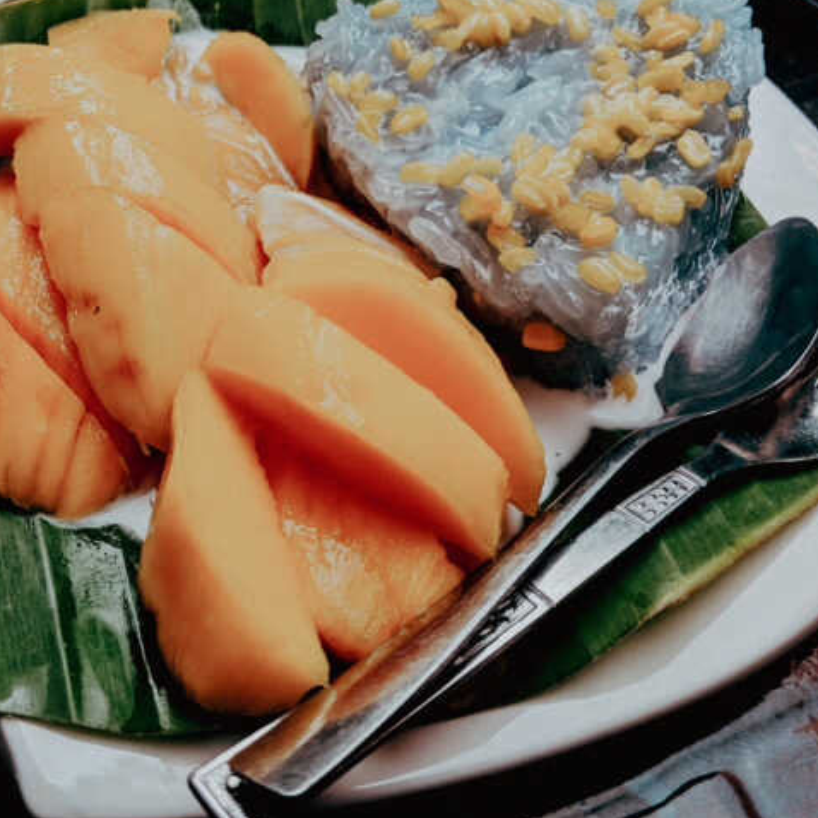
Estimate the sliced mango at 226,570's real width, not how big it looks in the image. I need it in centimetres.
3.0 centimeters.
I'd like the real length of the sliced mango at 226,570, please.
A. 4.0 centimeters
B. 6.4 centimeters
B
